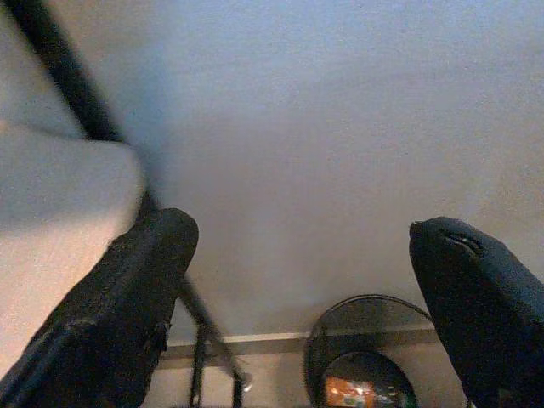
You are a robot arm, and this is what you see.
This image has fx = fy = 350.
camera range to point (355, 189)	0.43 meters
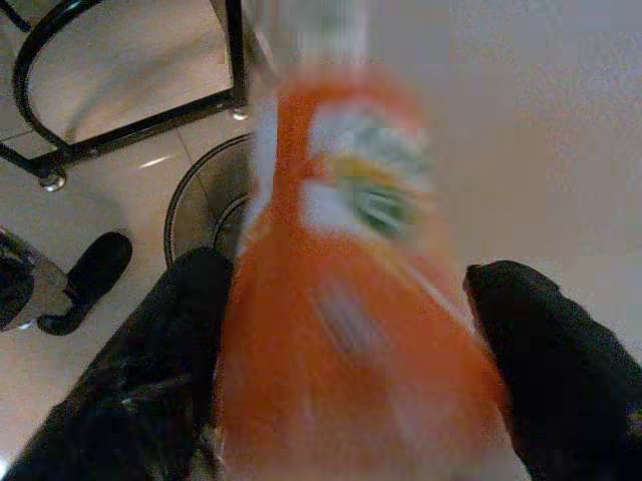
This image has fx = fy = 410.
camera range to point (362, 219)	0.09 meters
